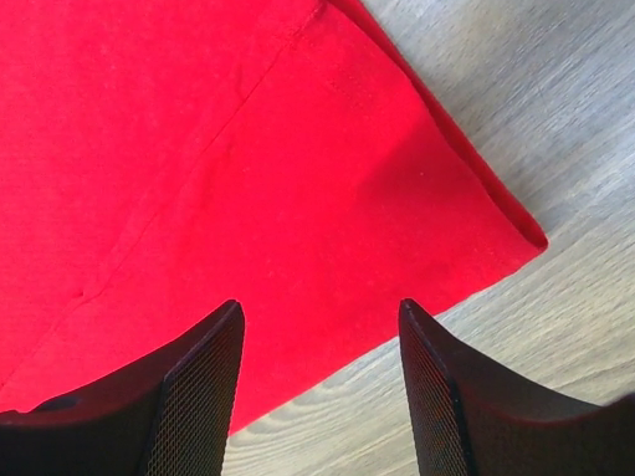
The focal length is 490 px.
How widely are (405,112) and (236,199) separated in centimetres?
8.4

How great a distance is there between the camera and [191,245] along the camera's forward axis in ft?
0.77

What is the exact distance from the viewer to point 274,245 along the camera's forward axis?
22.1 cm

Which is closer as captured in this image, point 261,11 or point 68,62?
point 261,11

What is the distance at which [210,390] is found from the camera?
0.11 meters

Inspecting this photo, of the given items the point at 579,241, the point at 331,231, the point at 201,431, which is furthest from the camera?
the point at 331,231

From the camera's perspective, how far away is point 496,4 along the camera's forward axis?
15.7 cm

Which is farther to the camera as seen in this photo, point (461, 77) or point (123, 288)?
point (123, 288)

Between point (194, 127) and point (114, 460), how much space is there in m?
0.16

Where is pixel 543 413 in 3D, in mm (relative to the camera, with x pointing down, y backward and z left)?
(23, -63, -30)

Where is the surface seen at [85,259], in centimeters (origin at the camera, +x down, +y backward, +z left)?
(1.1, -26.2, 12.3)

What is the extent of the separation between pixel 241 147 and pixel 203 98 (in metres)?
0.03

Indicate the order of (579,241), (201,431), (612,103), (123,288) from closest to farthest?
(201,431) < (612,103) < (579,241) < (123,288)

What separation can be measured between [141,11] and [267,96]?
6.0 cm

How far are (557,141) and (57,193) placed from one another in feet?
0.75

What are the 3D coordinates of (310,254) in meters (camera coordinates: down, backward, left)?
(0.007, -0.218, 0.003)

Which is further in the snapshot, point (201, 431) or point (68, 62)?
point (68, 62)

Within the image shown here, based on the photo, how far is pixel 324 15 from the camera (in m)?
0.17

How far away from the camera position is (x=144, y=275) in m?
0.25

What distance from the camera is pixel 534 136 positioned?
17.0 cm

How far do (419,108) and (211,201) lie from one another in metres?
0.10

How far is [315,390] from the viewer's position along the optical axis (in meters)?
0.26

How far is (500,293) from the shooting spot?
199 millimetres
